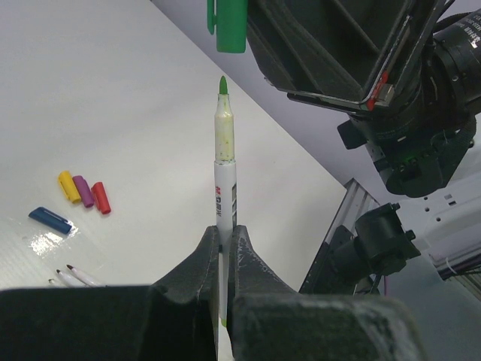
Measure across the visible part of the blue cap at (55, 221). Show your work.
True size: about 4.2 cm
Edge pixels: (33, 210), (70, 229)
Size in the image = sqrt((70 - 33)^2 + (229 - 210)^2) = 42 px
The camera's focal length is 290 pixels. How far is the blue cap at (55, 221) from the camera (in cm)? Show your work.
Distance = focal length * true size / size in the image = 290 * 4.2 / 42 = 29.0 cm
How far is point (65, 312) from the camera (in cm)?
3.5
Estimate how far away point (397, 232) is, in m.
0.405
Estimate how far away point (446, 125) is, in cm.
23.4
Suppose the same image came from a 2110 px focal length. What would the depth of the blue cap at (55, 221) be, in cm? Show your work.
Distance = focal length * true size / size in the image = 2110 * 4.2 / 42 = 211.0 cm
